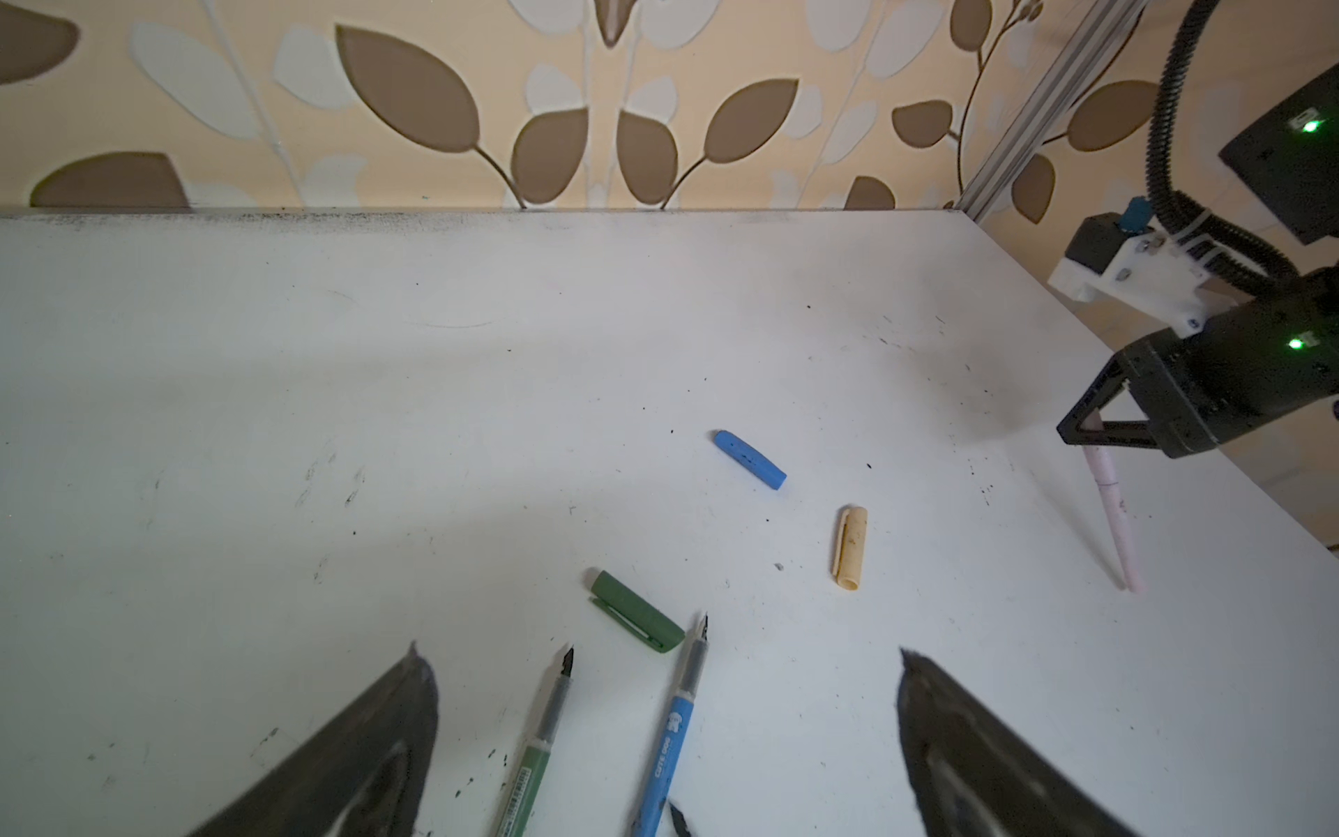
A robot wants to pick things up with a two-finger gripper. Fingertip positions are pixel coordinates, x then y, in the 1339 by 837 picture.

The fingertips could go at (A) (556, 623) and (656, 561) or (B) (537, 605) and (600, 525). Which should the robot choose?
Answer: A

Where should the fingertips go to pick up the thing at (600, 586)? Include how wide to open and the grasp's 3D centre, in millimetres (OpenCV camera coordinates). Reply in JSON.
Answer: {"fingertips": [[614, 647], [651, 587]], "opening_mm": 38, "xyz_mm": [-20, 106, 268]}

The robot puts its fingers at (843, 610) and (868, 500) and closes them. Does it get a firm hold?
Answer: Yes

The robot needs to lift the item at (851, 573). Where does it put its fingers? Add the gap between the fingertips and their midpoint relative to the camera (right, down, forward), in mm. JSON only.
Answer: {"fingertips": [[839, 601], [856, 499]], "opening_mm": 78, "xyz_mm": [125, 83, 324]}

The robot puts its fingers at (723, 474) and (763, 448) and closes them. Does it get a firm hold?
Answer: Yes

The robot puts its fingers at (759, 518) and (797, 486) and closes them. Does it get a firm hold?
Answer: No

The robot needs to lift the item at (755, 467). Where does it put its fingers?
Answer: [[699, 425], [799, 499]]

